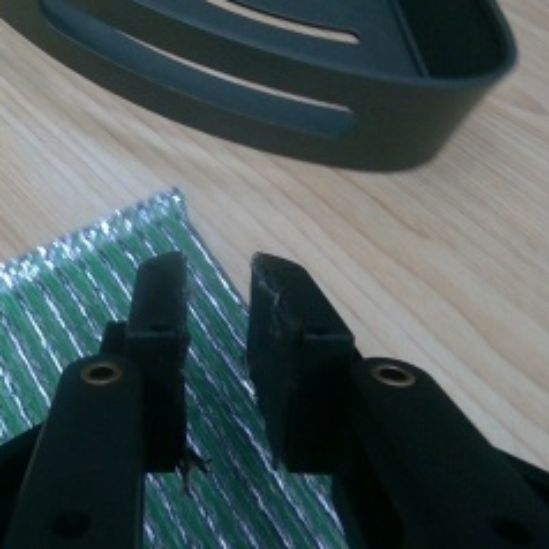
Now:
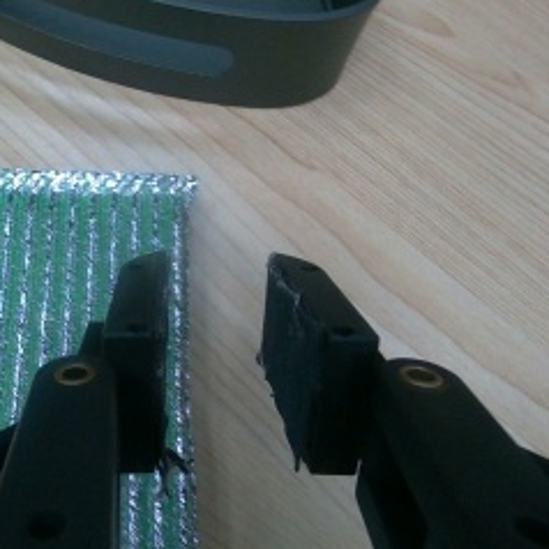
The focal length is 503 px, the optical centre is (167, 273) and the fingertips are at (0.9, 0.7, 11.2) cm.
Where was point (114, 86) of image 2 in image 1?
[220, 141]
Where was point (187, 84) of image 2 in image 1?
[299, 143]
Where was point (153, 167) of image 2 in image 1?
[263, 224]
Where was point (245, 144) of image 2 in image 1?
[355, 207]
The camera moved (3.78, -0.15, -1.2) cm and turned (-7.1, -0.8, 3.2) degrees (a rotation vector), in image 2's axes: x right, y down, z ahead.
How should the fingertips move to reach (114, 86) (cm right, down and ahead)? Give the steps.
Same point in image 1: (220, 141)
Lens distortion: small
Without the rotation = (220, 141) rotated by (7.1, 0.8, -3.2) degrees = (220, 68)
Parallax in x = 220 - 114 = 106 px
Pixels from centre = 220 - 167 = 53 px
Depth = (focal length × move right - pixels from centre × move ahead) / parallax = (503 × 3.78 - 53 × (-1.2)) / 106 = (1901.34 - (-63.6)) / 106 = 1964.94 / 106 = 18.5 cm
Right of the camera = (x - centre x) × depth / focal length = (114 - 167) × 18.5 / 503 = -1.9 cm
Down from the camera = (y - centre y) × depth / focal length = (86 - 273) × 18.5 / 503 = -6.9 cm
Offset = (right, down, depth) - fingertips = (-1.9, -6.9, 18.5) - (0.9, 0.7, 11.2) = (-2.8, -7.6, 7.3) cm
Between the fingers? no
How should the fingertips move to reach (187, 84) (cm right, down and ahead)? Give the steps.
Same point in image 1: (299, 143)
Lens distortion: small
Without the rotation = (299, 143) rotated by (7.1, 0.8, -3.2) degrees = (303, 65)
Parallax in x = 303 - 187 = 116 px
Pixels from centre = 303 - 167 = 136 px
Depth = (focal length × move right - pixels from centre × move ahead) / parallax = (503 × 3.78 - 136 × (-1.2)) / 116 = (1901.34 - (-163.2)) / 116 = 2064.54 / 116 = 17.8 cm
Right of the camera = (x - centre x) × depth / focal length = (187 - 167) × 17.8 / 503 = 0.7 cm
Down from the camera = (y - centre y) × depth / focal length = (84 - 273) × 17.8 / 503 = -6.7 cm
Offset = (right, down, depth) - fingertips = (0.7, -6.7, 17.8) - (0.9, 0.7, 11.2) = (-0.2, -7.4, 6.6) cm
Between the fingers? no
